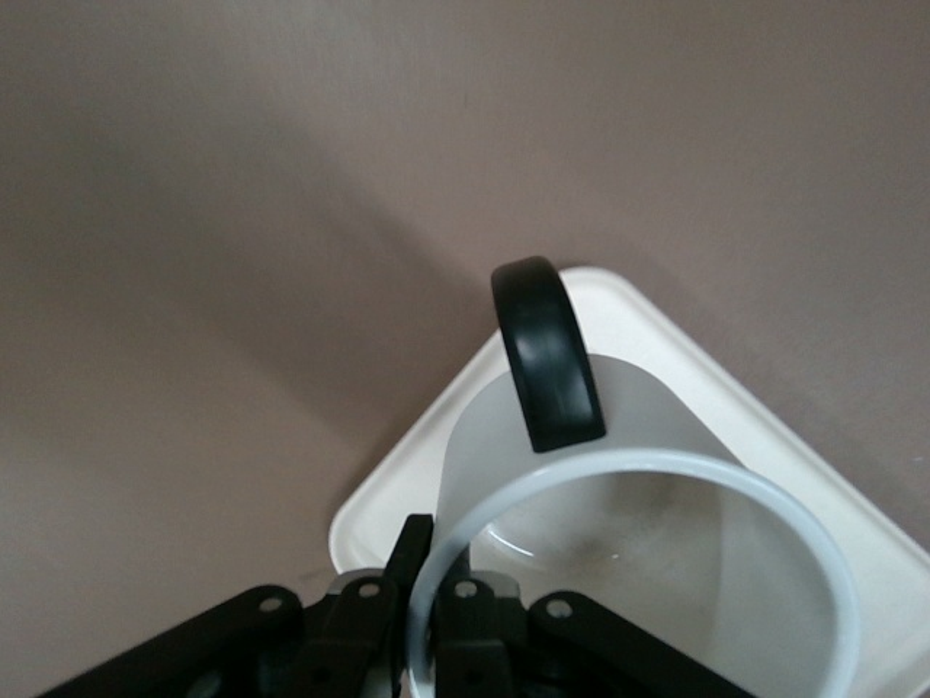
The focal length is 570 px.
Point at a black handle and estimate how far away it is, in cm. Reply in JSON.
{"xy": [547, 352], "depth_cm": 11.2}
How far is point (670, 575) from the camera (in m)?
0.18
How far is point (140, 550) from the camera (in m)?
0.32
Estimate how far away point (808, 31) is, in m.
0.27
